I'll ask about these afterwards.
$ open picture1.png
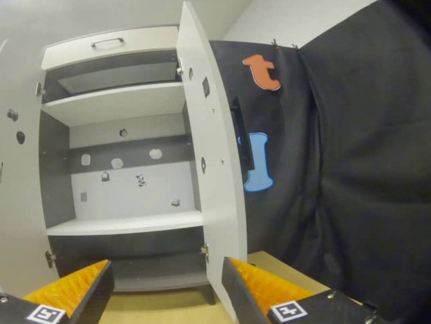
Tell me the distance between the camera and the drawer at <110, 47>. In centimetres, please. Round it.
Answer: Around 46 cm.
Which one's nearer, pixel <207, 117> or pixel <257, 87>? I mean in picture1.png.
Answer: Pixel <207, 117>, it seems.
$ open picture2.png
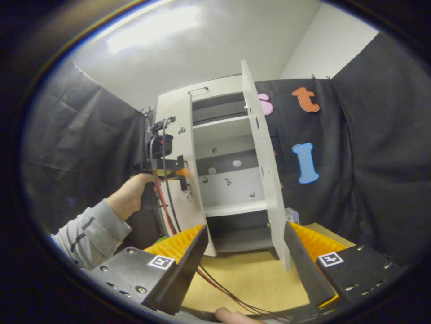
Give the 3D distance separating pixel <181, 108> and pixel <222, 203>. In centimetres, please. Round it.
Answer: Looks like 62 cm.
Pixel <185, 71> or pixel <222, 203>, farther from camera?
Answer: Pixel <185, 71> sits farther back.
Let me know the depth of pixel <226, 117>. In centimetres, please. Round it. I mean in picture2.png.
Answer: Looks like 81 cm.
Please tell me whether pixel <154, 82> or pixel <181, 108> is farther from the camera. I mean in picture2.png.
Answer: Pixel <154, 82> is deeper.
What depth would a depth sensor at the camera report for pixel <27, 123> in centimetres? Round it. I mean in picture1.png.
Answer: I'd estimate 38 cm.
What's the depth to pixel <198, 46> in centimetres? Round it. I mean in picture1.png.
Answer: Its depth is about 35 cm.
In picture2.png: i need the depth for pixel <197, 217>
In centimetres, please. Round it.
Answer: 48 cm or so.
